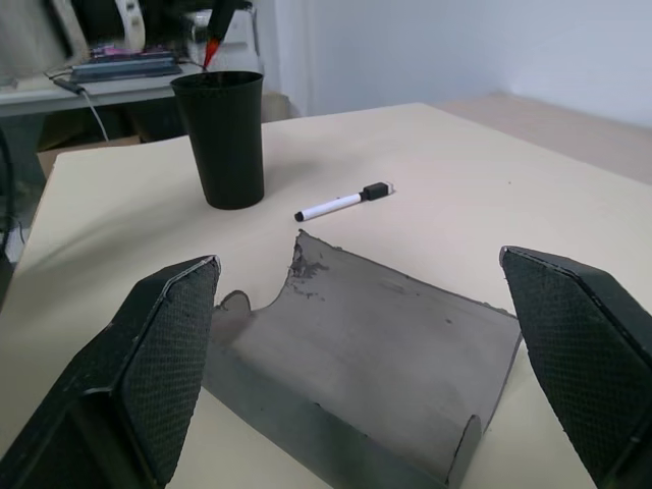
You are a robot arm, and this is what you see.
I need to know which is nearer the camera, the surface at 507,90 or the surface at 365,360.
Between the surface at 507,90 and the surface at 365,360, the one closer to the camera is the surface at 365,360.

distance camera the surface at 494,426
The surface at 494,426 is at a depth of 0.187 metres.

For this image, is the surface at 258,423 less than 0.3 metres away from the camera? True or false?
true

